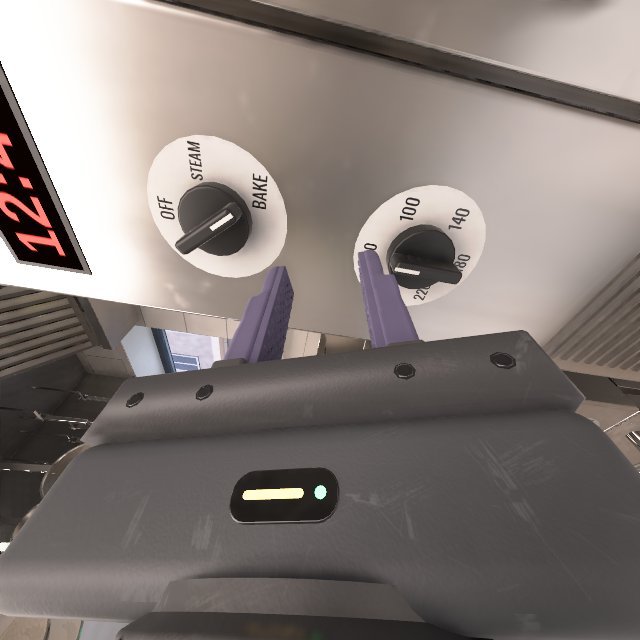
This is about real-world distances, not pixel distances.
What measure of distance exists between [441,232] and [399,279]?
4.2 centimetres

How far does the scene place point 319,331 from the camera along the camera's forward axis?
9.99 inches

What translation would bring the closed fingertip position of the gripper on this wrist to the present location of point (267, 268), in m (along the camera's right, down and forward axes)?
(-0.045, -0.015, 0.061)

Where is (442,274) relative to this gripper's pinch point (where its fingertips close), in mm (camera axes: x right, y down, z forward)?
(81, -4, 24)

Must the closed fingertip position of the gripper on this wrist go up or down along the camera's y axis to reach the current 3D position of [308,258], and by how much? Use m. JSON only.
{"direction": "up", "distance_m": 0.022}

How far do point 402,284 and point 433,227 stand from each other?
4.5cm

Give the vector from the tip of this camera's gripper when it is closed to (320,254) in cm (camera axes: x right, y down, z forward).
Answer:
(-0.2, -2.5, 5.2)

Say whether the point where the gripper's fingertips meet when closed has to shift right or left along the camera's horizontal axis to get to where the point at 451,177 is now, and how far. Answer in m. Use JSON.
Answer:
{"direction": "right", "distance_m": 0.083}

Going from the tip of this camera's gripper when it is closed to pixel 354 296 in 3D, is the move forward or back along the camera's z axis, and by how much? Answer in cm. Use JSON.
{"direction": "forward", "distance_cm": 7.6}

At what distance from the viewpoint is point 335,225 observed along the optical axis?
18.8cm

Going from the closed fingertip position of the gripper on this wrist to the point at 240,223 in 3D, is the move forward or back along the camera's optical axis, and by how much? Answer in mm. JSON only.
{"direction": "forward", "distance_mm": 24}

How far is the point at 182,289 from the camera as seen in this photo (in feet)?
0.74

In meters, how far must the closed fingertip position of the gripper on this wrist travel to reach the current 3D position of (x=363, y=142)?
0.08

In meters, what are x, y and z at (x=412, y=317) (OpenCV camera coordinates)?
(0.086, -0.002, 0.239)

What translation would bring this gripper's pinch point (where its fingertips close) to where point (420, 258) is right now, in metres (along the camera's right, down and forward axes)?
(0.069, -0.016, 0.031)

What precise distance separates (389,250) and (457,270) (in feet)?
0.16

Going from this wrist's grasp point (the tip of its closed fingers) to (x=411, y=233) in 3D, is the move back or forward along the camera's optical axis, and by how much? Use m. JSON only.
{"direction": "forward", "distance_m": 0.028}

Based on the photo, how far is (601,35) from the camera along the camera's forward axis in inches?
4.82

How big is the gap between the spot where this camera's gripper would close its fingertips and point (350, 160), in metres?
0.08

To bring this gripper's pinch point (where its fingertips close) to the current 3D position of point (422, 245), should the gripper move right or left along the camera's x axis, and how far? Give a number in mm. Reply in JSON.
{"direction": "right", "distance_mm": 70}
